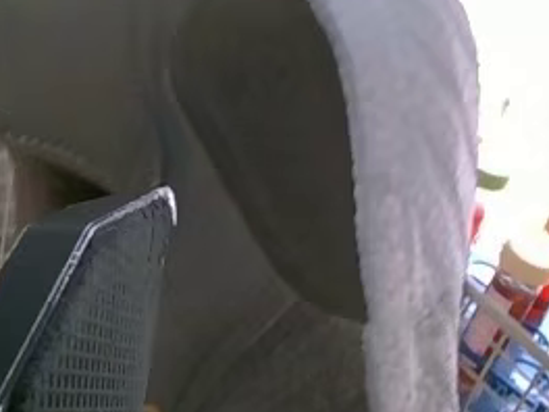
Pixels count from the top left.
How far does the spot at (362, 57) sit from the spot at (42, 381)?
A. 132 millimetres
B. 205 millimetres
A.
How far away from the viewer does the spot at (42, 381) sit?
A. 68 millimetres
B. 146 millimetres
A.
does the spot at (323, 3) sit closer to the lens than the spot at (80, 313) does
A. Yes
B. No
B.
